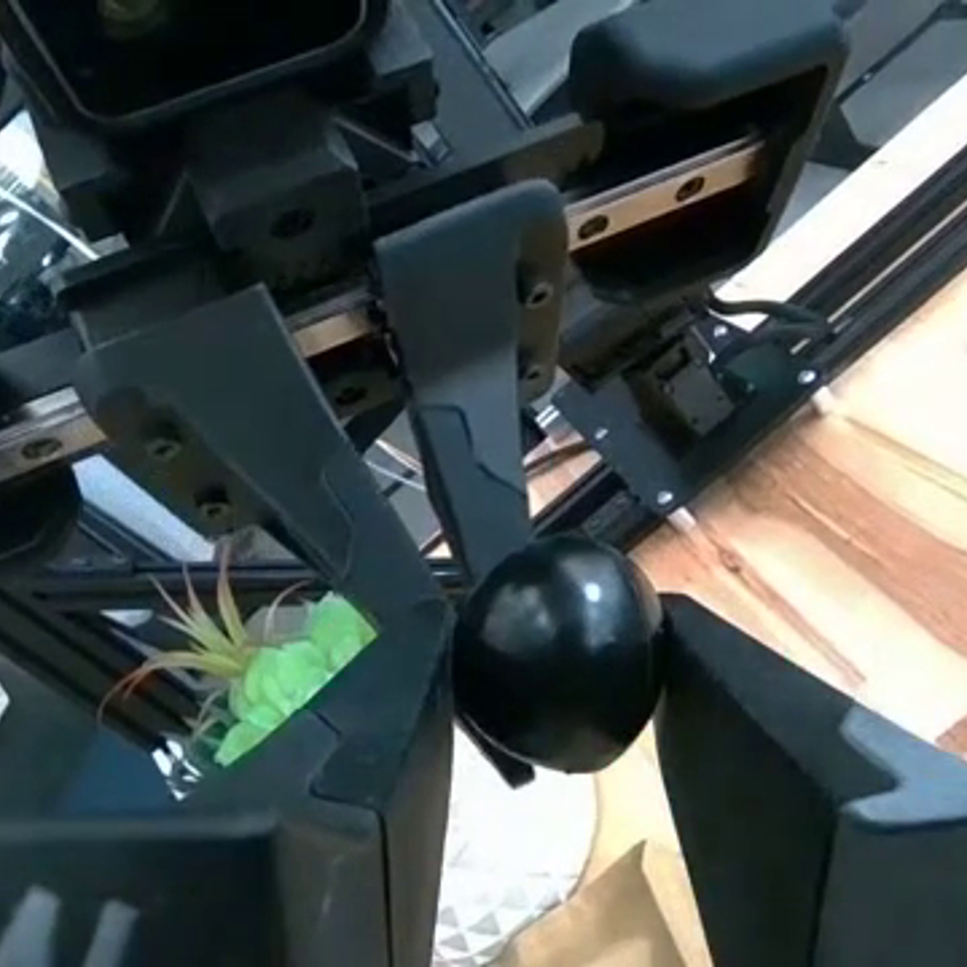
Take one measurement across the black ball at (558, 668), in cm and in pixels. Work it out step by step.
True size ≈ 2.6 cm
Endpoints: (558, 538), (558, 769)
Apparent size = 769 − 538 = 231 px
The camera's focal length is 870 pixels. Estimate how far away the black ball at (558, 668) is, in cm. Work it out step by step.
Depth = focal length × true size ÷ apparent size = 870 × 2.6 ÷ 231 = 9.8 cm
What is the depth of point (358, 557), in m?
0.129
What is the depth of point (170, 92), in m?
0.119
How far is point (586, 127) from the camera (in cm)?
13.1
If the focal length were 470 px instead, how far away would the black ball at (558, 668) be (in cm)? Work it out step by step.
Depth = focal length × true size ÷ apparent size = 470 × 2.6 ÷ 231 = 5.3 cm
